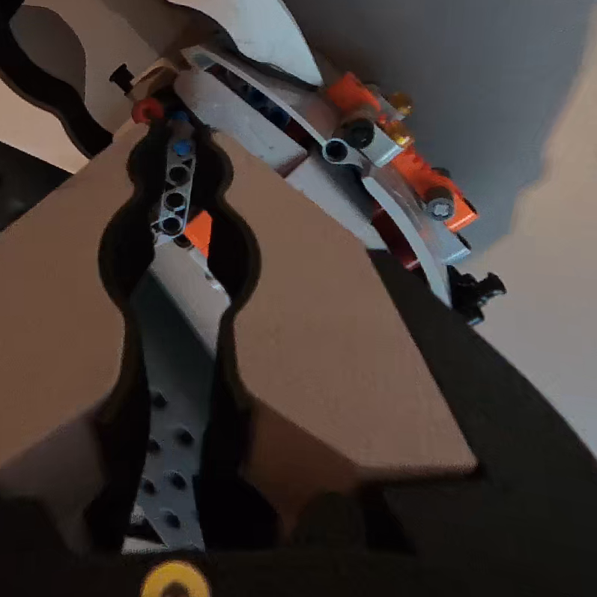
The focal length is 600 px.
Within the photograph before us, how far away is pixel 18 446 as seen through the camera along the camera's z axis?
6.6 cm

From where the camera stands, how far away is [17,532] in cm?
5.9

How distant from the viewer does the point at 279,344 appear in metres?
0.082

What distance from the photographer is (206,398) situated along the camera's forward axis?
0.941 feet

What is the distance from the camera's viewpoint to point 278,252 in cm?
9.5

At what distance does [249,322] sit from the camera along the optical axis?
8.4cm

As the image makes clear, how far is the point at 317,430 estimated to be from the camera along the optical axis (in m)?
0.074

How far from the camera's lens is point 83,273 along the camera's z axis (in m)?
0.087
